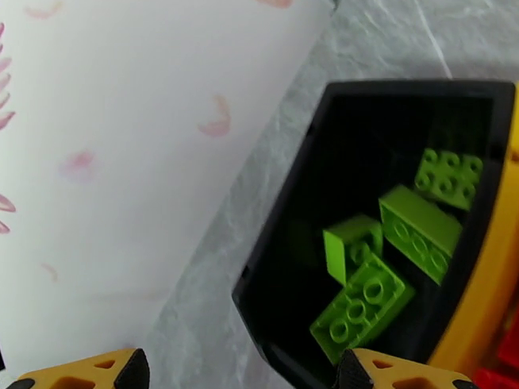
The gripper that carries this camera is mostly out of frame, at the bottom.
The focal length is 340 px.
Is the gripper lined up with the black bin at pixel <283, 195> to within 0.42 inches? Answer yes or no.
No
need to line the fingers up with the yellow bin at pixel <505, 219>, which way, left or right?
Right
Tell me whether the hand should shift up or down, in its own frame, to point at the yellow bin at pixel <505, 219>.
Up
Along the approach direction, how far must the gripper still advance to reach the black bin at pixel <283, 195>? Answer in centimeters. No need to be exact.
11 centimeters
